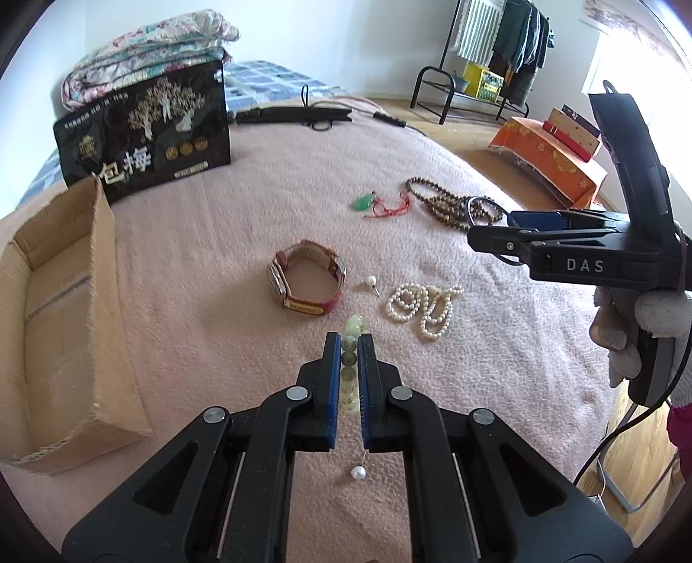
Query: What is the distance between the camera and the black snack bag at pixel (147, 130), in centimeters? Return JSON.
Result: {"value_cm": 21.5}
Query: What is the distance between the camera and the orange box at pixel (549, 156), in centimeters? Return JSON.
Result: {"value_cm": 108.4}
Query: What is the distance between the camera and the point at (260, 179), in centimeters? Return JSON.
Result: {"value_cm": 29.3}
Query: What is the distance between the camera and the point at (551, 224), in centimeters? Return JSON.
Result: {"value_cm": 17.7}
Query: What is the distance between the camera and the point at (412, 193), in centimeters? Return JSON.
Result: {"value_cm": 30.9}
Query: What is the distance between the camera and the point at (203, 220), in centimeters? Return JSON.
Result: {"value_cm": 23.9}
